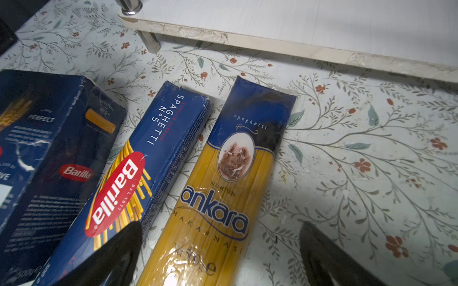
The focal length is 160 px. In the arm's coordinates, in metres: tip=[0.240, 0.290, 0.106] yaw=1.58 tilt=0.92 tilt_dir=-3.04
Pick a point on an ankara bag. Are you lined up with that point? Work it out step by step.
Ankara bag: pixel (235, 173)
Where the gripper would land, going straight down: (227, 227)
Error right in the image ≈ 0.010 m
Error up in the image ≈ 0.048 m
Image right, in the arm's axes = (cos(yaw), sin(yaw)) = (cos(1.58), sin(1.58)) = (-0.009, 1.000)
Image up, in the arm's axes = (-sin(yaw), cos(yaw)) = (-1.000, -0.009)
Move = error right × image right + error up × image up = 0.010 × (-0.009, 1.000) + 0.048 × (-1.000, -0.009) = (-0.048, 0.010) m
Target = tip + move = (0.240, 0.290) + (-0.048, 0.010) = (0.192, 0.300) m
Length of the move = √((-0.048)² + 0.010²) = 0.049 m
Lined up (within 0.02 m)? 0.049 ≥ 0.02, so no
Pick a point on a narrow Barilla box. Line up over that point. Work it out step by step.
Narrow Barilla box: pixel (153, 148)
Where the gripper would land, going straight down: (227, 227)
Error right in the image ≈ -0.078 m
Error up in the image ≈ 0.073 m
Image right, in the arm's axes = (cos(yaw), sin(yaw)) = (cos(1.58), sin(1.58)) = (-0.009, 1.000)
Image up, in the arm's axes = (-sin(yaw), cos(yaw)) = (-1.000, -0.009)
Move = error right × image right + error up × image up = -0.078 × (-0.009, 1.000) + 0.073 × (-1.000, -0.009) = (-0.072, -0.079) m
Target = tip + move = (0.240, 0.290) + (-0.072, -0.079) = (0.168, 0.211) m
Length of the move = √((-0.072)² + (-0.079)²) = 0.107 m
Lined up before the move (within 0.02 m)? 0.107 ≥ 0.02, so no
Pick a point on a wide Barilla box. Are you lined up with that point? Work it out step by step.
Wide Barilla box: pixel (49, 136)
Where the gripper would land, going straight down: (227, 227)
Error right in the image ≈ -0.168 m
Error up in the image ≈ 0.076 m
Image right, in the arm's axes = (cos(yaw), sin(yaw)) = (cos(1.58), sin(1.58)) = (-0.009, 1.000)
Image up, in the arm's axes = (-sin(yaw), cos(yaw)) = (-1.000, -0.009)
Move = error right × image right + error up × image up = -0.168 × (-0.009, 1.000) + 0.076 × (-1.000, -0.009) = (-0.074, -0.169) m
Target = tip + move = (0.240, 0.290) + (-0.074, -0.169) = (0.166, 0.121) m
Length of the move = √((-0.074)² + (-0.169)²) = 0.184 m
Lined up (within 0.02 m)? 0.184 ≥ 0.02, so no
